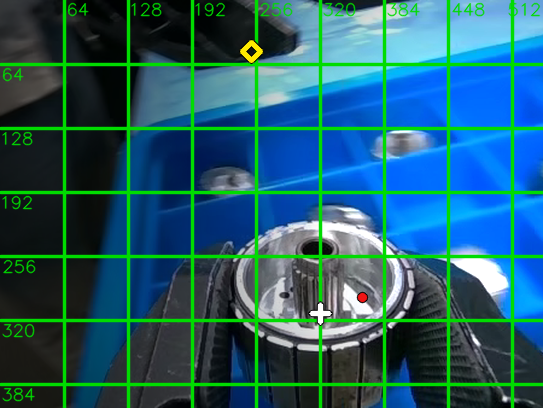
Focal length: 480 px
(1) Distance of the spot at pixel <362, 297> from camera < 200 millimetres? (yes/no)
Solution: yes
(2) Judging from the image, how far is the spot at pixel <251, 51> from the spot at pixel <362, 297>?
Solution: 55 millimetres
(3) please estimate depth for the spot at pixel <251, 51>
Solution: 101 millimetres
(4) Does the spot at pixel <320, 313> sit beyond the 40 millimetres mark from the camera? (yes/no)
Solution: yes
